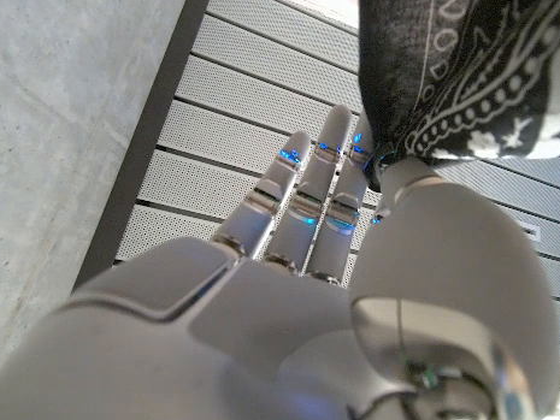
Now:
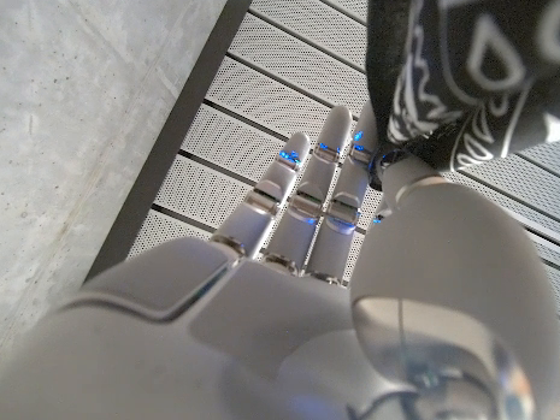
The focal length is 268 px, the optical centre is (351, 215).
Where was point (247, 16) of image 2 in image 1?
[190, 58]
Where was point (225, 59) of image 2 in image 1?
[174, 103]
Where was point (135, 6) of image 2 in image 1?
[75, 67]
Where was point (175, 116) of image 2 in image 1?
[127, 166]
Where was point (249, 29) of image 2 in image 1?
[195, 71]
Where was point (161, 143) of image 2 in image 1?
[116, 196]
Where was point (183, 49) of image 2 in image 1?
[129, 100]
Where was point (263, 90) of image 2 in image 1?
[216, 128]
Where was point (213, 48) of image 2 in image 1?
[160, 94]
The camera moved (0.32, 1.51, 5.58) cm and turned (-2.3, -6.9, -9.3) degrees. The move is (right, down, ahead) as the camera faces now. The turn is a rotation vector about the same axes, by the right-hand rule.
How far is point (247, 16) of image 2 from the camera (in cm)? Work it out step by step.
Match in image 1: (190, 58)
Lens distortion: small, but non-square pixels can throw off triangulation
Depth by eye ≈ 107.3 cm
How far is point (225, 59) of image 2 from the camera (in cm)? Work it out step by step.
Match in image 1: (174, 103)
Lens distortion: small, but non-square pixels can throw off triangulation
Depth by eye ≈ 103.8 cm
